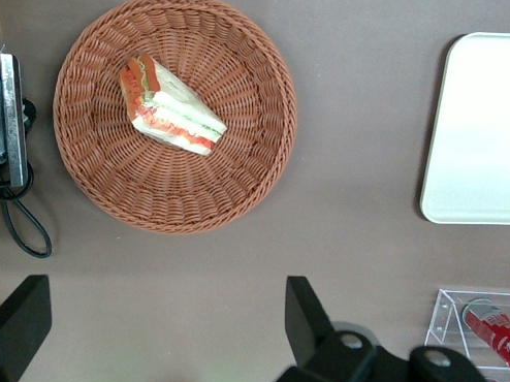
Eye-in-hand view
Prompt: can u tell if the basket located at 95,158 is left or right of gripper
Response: left

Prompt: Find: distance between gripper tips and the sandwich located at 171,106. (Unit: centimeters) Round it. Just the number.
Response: 27

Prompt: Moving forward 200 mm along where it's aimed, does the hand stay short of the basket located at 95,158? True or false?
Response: True

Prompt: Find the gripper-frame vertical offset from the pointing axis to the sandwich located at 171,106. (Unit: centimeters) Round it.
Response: up by 6

